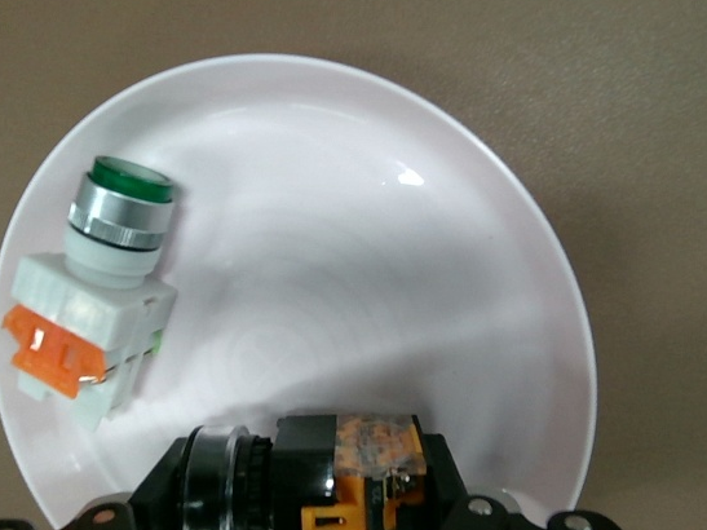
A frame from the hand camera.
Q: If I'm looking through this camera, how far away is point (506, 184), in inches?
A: Estimated at 5.1 in.
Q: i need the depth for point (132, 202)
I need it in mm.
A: It's about 142 mm away.
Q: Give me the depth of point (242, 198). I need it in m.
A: Depth: 0.155 m.
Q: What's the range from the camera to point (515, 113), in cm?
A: The depth is 14.0 cm.
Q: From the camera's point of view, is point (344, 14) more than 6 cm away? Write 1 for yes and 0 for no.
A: 1
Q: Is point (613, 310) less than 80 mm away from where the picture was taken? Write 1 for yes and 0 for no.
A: 0
